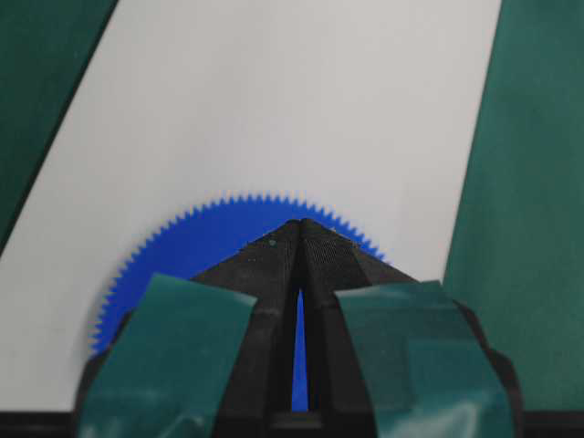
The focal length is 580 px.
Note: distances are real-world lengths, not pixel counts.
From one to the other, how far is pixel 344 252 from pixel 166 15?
22.5 cm

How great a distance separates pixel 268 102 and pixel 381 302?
0.210 m

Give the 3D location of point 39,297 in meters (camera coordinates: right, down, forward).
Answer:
(-0.106, 0.036, 0.253)

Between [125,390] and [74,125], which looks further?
[74,125]

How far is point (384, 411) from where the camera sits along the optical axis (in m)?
0.063

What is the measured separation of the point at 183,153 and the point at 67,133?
57 millimetres

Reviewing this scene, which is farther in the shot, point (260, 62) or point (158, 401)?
point (260, 62)

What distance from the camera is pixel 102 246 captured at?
0.260m

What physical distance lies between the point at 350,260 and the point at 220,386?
50mm

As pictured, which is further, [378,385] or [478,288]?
[478,288]

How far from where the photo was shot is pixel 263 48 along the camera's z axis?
0.955 ft

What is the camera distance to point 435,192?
10.55 inches

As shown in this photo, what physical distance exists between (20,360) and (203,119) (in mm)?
135

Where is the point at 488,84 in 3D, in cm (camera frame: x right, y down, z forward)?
(10.2, -6.4, 28.5)

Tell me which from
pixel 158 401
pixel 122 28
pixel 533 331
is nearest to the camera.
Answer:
pixel 158 401

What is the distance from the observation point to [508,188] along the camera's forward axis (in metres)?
0.269

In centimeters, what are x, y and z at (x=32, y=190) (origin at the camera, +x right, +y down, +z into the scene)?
(-11.6, -1.1, 26.9)

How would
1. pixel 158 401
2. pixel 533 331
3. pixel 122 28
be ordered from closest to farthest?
pixel 158 401, pixel 533 331, pixel 122 28

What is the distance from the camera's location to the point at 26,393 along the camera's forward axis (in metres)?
0.241

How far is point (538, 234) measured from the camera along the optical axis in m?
0.262

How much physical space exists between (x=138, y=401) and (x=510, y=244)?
23.1cm

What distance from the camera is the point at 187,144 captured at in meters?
0.275
